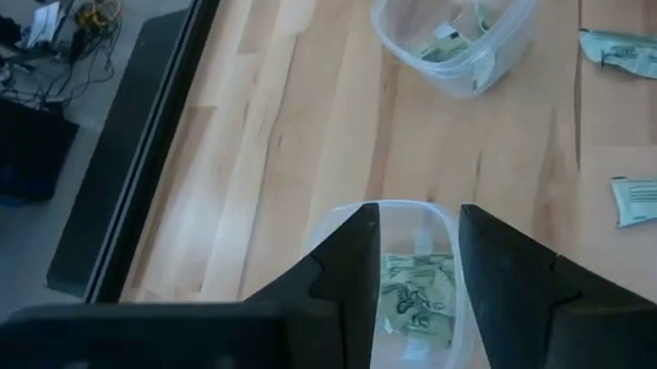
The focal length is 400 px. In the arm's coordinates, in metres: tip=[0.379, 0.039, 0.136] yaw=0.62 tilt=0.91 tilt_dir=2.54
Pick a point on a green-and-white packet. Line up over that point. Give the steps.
Green-and-white packet: at (417, 297)
Spot straight below the gripper: (501, 288)
Offset right in the image: about -0.042 m
Offset up in the image: about -0.004 m
Image right, in the arm's axes = (cos(yaw), sin(yaw)) = (cos(0.62), sin(0.62)) = (0.814, 0.581)
Image up, in the arm's axes = (-sin(yaw), cos(yaw)) = (-0.581, 0.814)
Move = offset right * image right + offset up * image up = -0.042 * (0.814, 0.581) + (-0.004) * (-0.581, 0.814) = (-0.032, -0.028) m
Goal = tip + move = (0.379, 0.039) + (-0.032, -0.028) = (0.347, 0.011) m
Distance to move = sqrt((-0.032)^2 + (-0.028)^2) = 0.043 m
Lined up before the move (within 0.02 m)? 0.043 >= 0.02, so no
